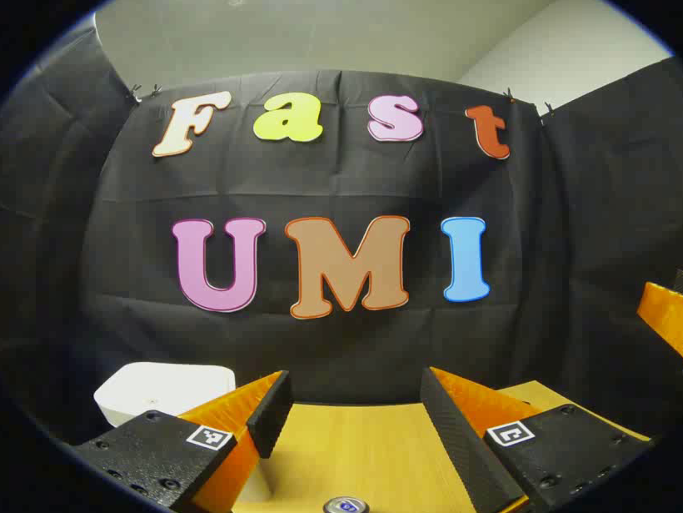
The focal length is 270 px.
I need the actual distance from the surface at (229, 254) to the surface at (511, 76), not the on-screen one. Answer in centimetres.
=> Around 181.0cm
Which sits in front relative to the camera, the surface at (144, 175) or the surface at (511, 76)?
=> The surface at (144, 175)
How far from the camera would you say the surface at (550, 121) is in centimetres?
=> Around 62.8cm
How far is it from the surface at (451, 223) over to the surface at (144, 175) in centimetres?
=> Around 101.2cm
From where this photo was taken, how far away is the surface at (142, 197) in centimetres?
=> Around 67.5cm
